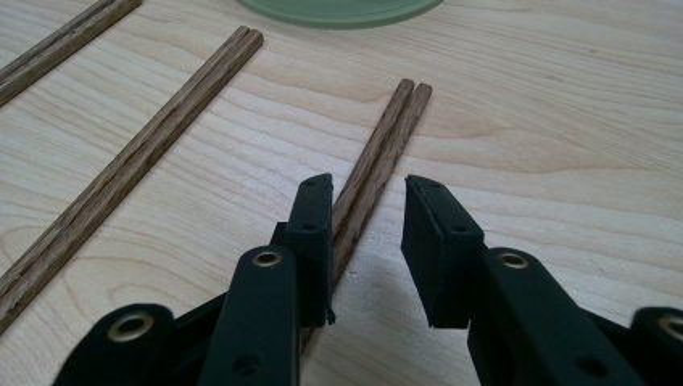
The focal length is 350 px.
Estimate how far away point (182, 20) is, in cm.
19.5
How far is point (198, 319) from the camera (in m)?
0.064
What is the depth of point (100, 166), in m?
0.144
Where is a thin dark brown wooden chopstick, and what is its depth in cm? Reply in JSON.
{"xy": [36, 267], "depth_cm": 11.8}
